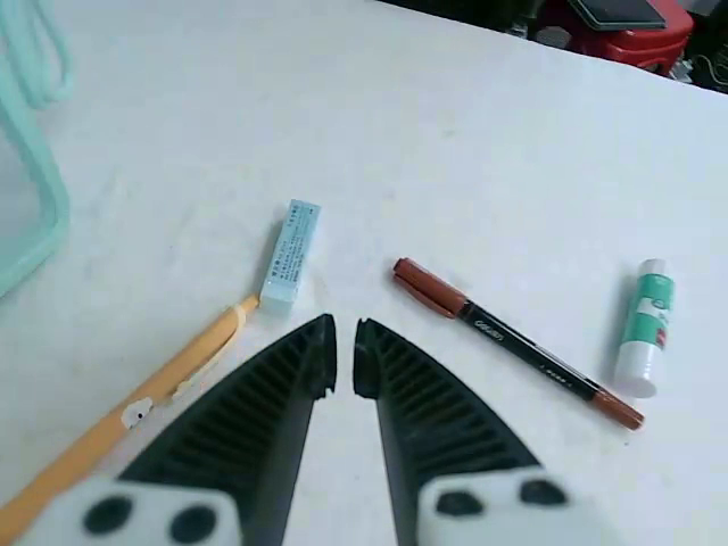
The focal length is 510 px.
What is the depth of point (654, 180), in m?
0.361
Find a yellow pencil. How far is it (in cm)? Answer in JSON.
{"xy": [138, 411], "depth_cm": 21.4}
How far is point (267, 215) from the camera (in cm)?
28.8
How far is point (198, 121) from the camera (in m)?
0.314
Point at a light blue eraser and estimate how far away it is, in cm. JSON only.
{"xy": [287, 257], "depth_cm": 26.1}
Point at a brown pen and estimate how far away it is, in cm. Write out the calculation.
Location: (512, 342)
Opposite edges: (394, 267), (642, 424)
Span in pixels = sqrt((642 - 394)^2 + (424 - 267)^2) = 294 px
Real span ≈ 14.3 cm
Distance from the camera = focal length * real span / span in pixels = 510 * 14.3 / 294 = 24.8 cm
